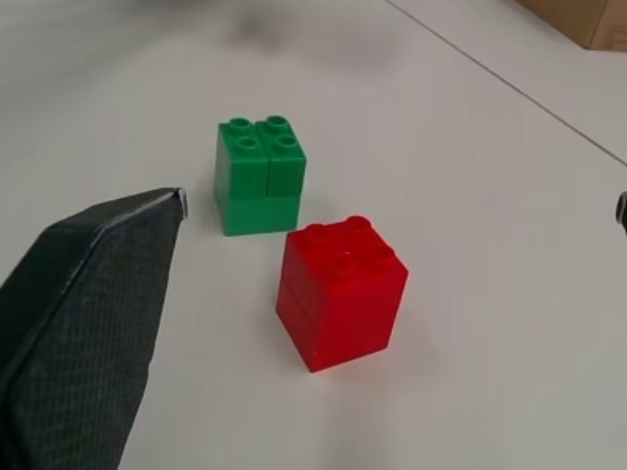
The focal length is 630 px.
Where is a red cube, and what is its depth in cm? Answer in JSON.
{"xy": [343, 276], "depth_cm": 19.2}
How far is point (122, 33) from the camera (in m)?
0.39
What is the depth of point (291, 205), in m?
0.26
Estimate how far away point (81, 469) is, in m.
0.06
